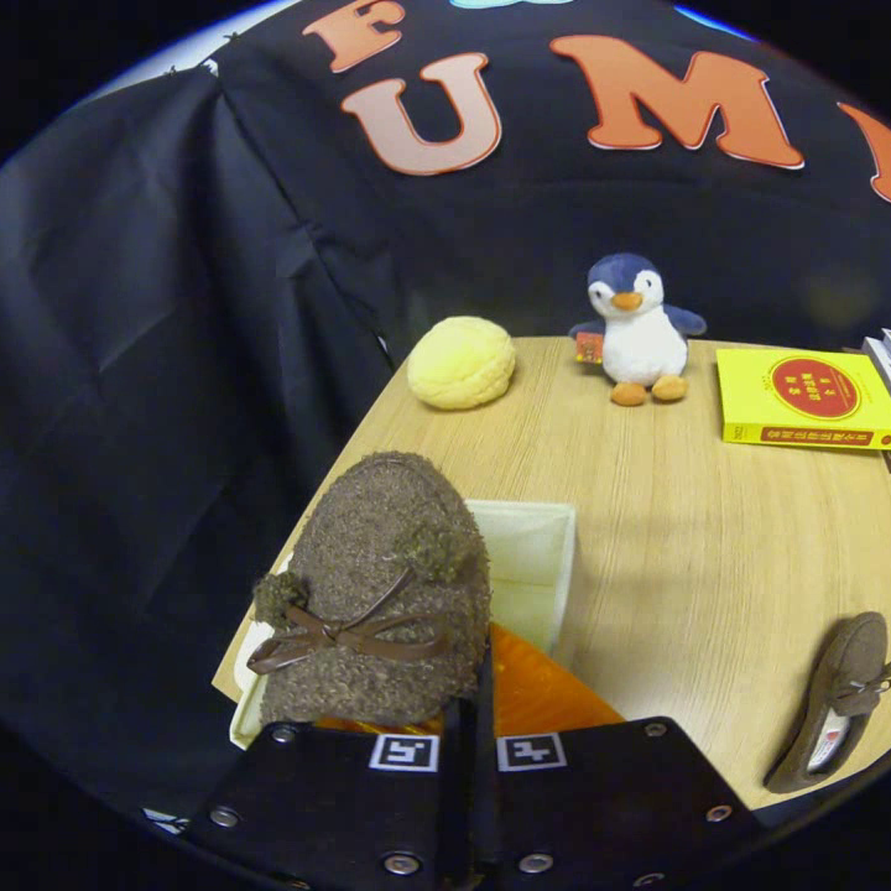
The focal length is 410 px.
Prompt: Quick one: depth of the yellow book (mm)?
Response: 367 mm.

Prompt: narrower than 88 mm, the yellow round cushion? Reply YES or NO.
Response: NO.

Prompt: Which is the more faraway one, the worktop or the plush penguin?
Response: The plush penguin.

